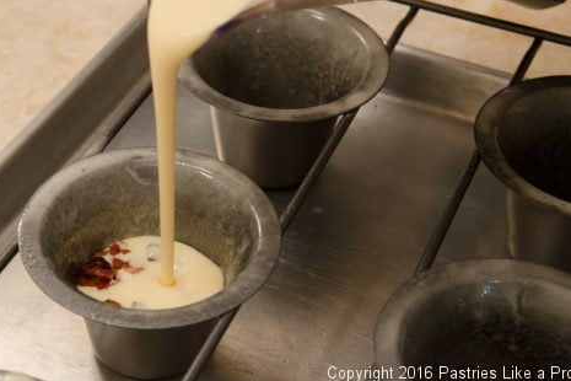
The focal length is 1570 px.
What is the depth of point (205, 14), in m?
0.468
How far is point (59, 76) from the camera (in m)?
0.662
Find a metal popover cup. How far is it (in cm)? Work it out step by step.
Pixel: (134, 213)
Edges: (19, 242), (279, 250)
Size in pixels = √((279 - 19)² + (250 - 242)²) = 260 px
Real size ≈ 8.5 cm
Depth = focal length · real size / size in pixels = 1570 · 8.5 / 260 = 51.3 cm
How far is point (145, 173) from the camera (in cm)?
53.0
